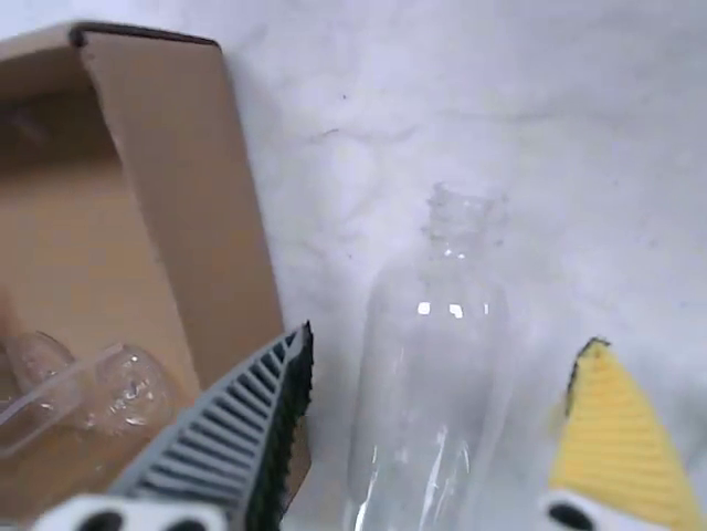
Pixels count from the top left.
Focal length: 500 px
**Question:** Determine whether the surface at [495, 304] is located at a distance greater than 85 mm from the camera. Yes or no?
**Answer:** yes

**Question:** How far is the surface at [432, 316] away from the surface at [563, 86]? Measure in millimeters. No need to be exact.
**Answer:** The surface at [432, 316] and the surface at [563, 86] sit about 73 mm from each other.

**Question:** The surface at [116, 320] — depth? Measure in millimeters. No need to be exact.
**Answer:** The range from the camera to the surface at [116, 320] is 203 mm.

**Question:** Roughly how far is the surface at [495, 304] from the surface at [270, 45] in the actual scene? Measure in millimeters. No need to be exact.
**Answer:** In the real scene, the surface at [495, 304] and the surface at [270, 45] are separated by 101 mm, point to point.

